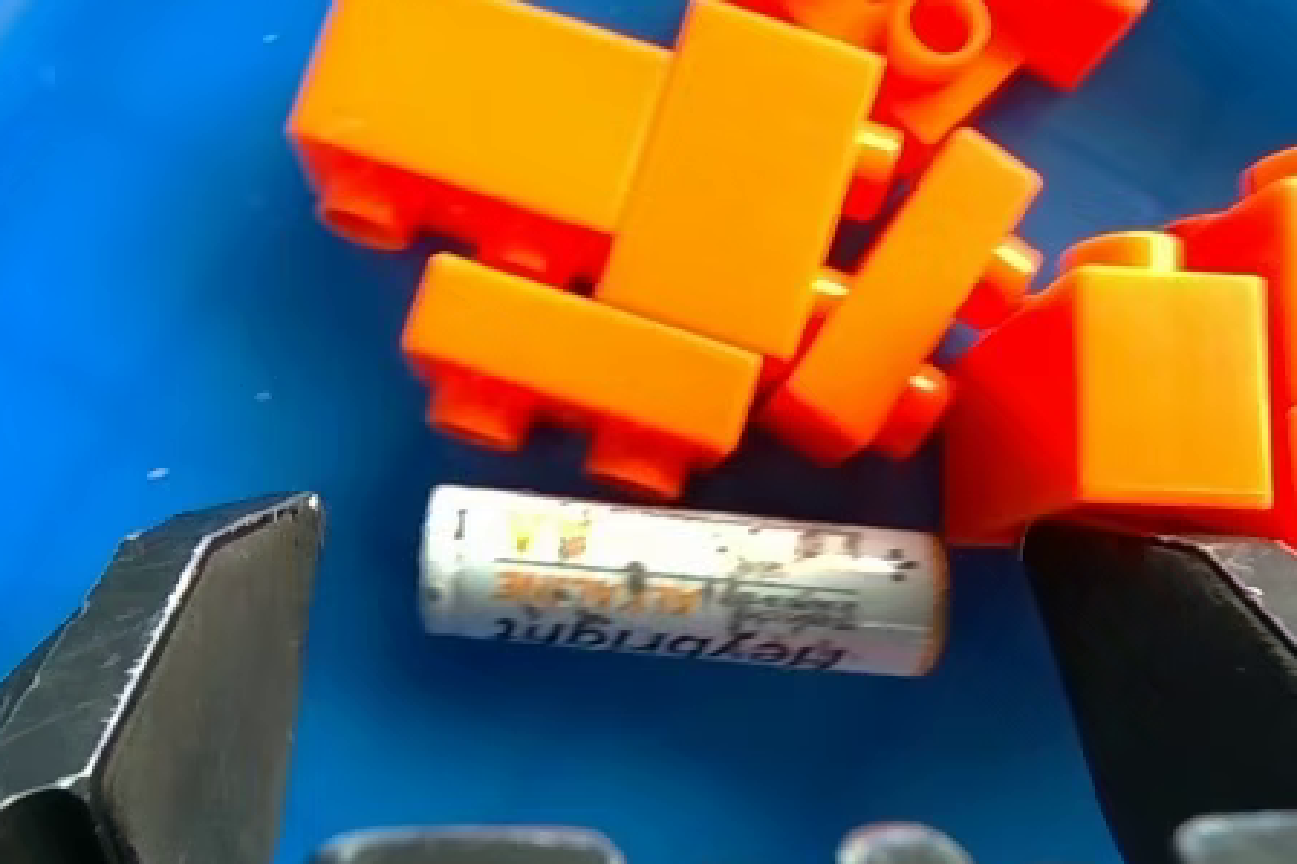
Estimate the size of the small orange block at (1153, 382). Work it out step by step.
Physical span ≈ 2.7 cm
Endpoints: (956, 393), (1267, 377)
Span in pixels = sqrt((1267 - 956)^2 + (393 - 377)^2) = 311 px
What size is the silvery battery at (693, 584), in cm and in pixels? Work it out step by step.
Physical span ≈ 4.6 cm
Endpoints: (423, 558), (946, 610)
Span in pixels = sqrt((946 - 423)^2 + (610 - 558)^2) = 526 px
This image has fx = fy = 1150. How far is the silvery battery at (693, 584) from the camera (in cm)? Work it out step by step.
Depth = focal length * physical span / span in pixels = 1150 * 4.6 / 526 = 10.1 cm
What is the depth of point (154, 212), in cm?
11.3
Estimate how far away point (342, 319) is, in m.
0.113
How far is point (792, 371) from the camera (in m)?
0.101
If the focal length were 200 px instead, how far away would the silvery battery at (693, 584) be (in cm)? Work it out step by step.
Depth = focal length * physical span / span in pixels = 200 * 4.6 / 526 = 1.7 cm
